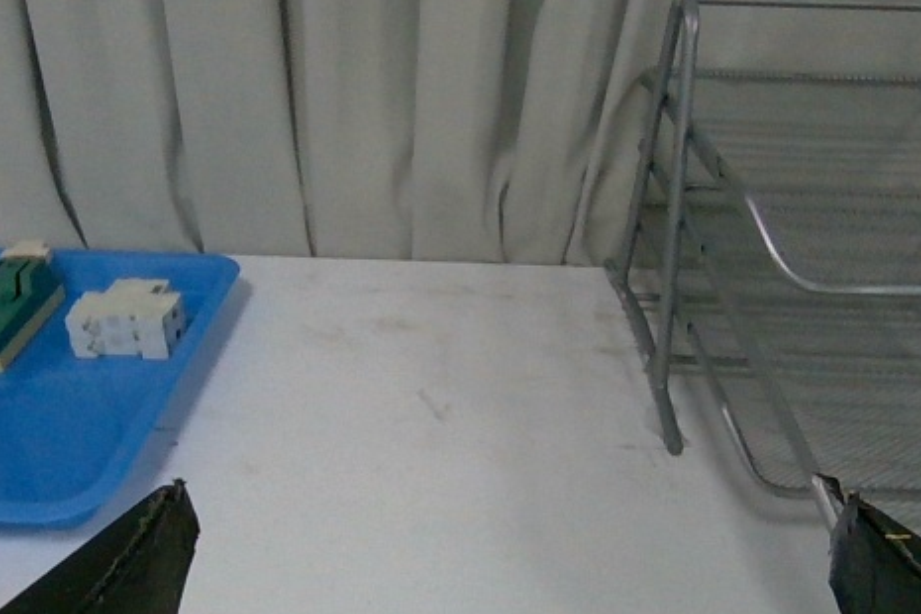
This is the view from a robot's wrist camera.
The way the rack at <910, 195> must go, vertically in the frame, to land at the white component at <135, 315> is down.
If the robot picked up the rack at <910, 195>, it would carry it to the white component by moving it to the left in the frame.
